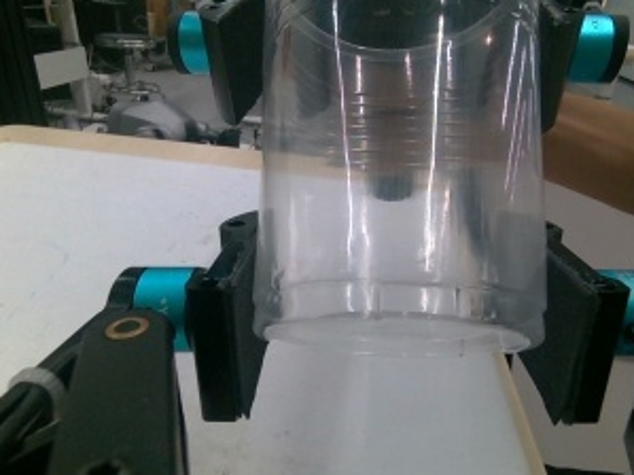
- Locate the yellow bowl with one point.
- I can't see the yellow bowl here.
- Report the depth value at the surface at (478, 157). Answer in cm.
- 8.0 centimetres
